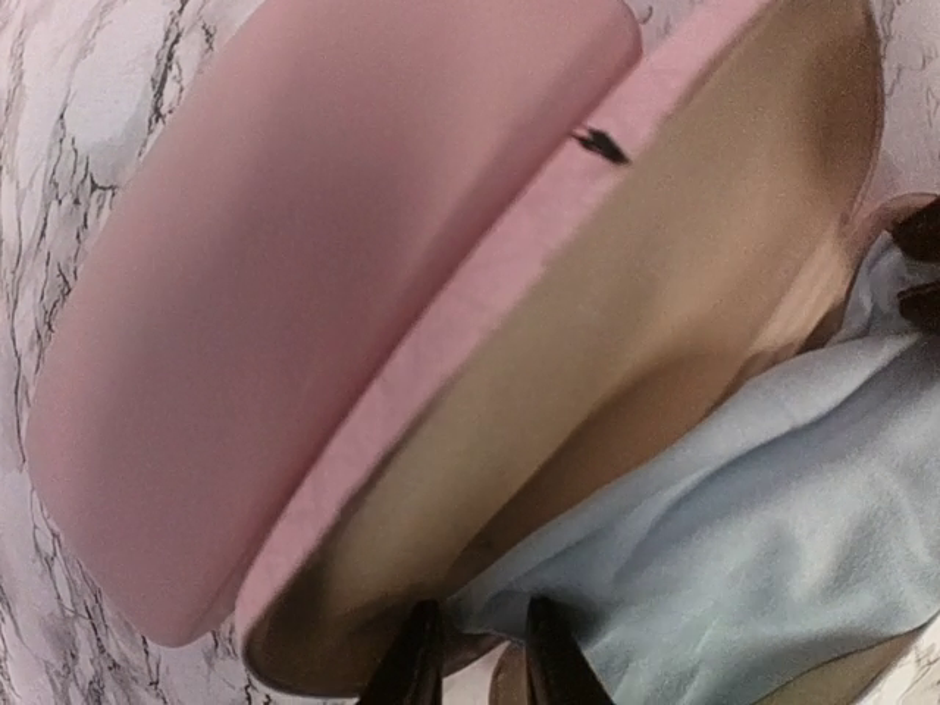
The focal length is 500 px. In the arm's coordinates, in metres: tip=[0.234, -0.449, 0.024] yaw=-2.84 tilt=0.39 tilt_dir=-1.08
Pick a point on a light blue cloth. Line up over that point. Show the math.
Light blue cloth: at (765, 551)
Where the gripper would land: (483, 621)
Offset right in the image ≈ 0.052 m
Offset up in the image ≈ 0.019 m
Image right, in the arm's axes = (cos(yaw), sin(yaw)) = (cos(-2.84), sin(-2.84)) = (-0.955, -0.297)
Image up, in the arm's axes = (-sin(yaw), cos(yaw)) = (0.297, -0.955)
Move = offset right · image right + offset up · image up = 0.052 · (-0.955, -0.297) + 0.019 · (0.297, -0.955) = (-0.044, -0.034) m
New position = tip + move = (0.234, -0.449) + (-0.044, -0.034) = (0.190, -0.483) m
Length of the move = √((-0.044)² + (-0.034)²) = 0.056 m
Already lined up (within 0.02 m)? 0.056 ≥ 0.02, so no
